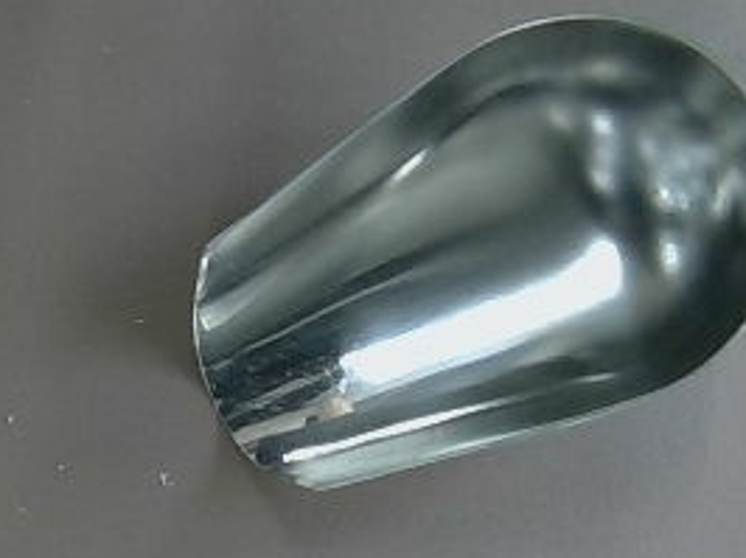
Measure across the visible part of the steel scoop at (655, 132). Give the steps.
Real size ~ 8.1 cm
Edges: (614, 21), (730, 337)
Size in pixels = sqrt((730 - 614)**2 + (337 - 21)**2) = 337 px
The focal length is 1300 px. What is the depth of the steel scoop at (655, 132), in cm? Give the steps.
Depth = focal length * real size / size in pixels = 1300 * 8.1 / 337 = 31.2 cm
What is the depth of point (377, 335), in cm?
33.3
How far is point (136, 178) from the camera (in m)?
0.354
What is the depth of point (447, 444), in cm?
32.4
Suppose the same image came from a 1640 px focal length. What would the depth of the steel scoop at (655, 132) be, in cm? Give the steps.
Depth = focal length * real size / size in pixels = 1640 * 8.1 / 337 = 39.4 cm
